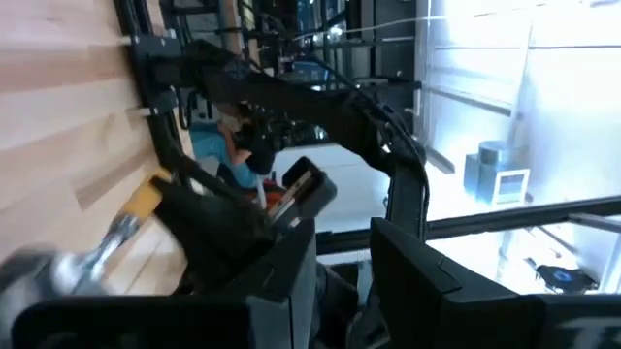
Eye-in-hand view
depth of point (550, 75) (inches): 101.3
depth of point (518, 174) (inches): 116.3
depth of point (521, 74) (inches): 111.3
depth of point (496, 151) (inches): 117.6
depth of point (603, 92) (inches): 87.2
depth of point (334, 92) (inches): 17.6
